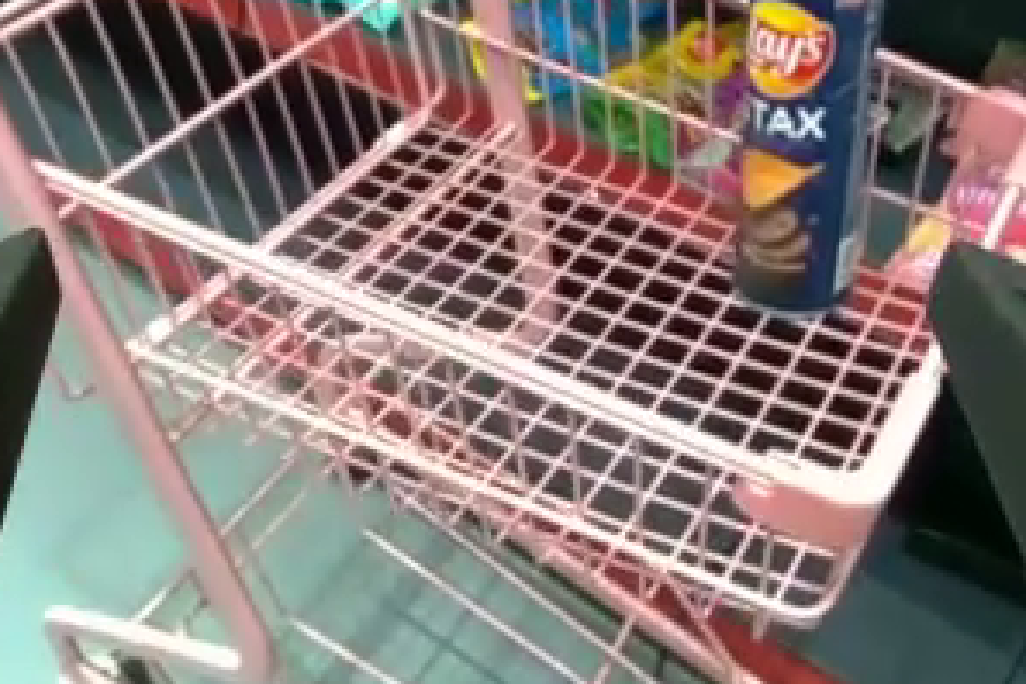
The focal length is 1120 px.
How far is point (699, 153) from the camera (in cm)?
87.3
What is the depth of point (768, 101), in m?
0.55
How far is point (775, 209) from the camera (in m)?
0.59
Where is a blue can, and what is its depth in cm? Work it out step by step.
Location: (806, 108)
Edge pixels: (743, 102), (866, 119)
Size in the image = √((866 − 743)² + (119 − 102)²) = 124 px
Real size ≈ 5.8 cm
Depth = focal length × real size ÷ size in the image = 1120 × 5.8 ÷ 124 = 52.4 cm
